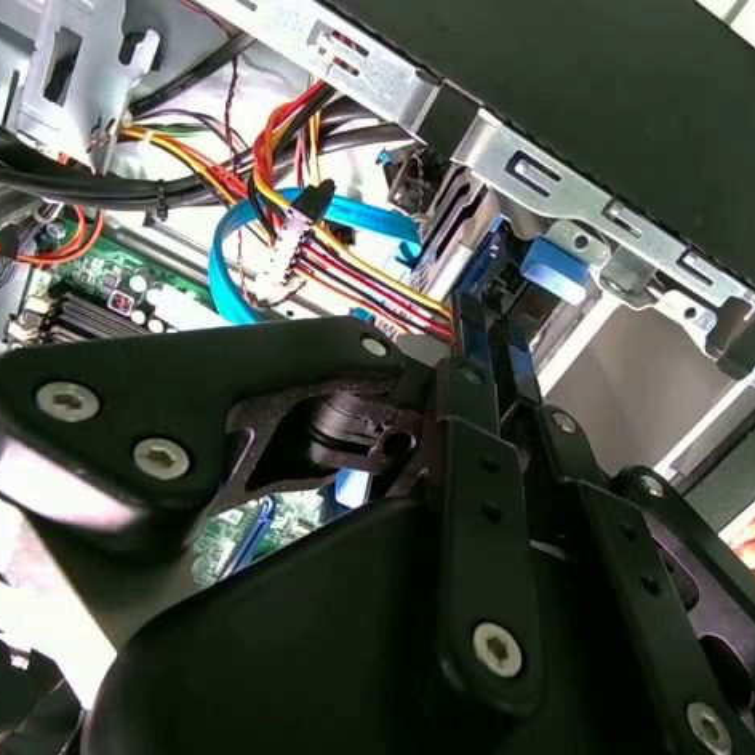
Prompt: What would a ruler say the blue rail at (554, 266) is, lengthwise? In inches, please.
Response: 0.7 in

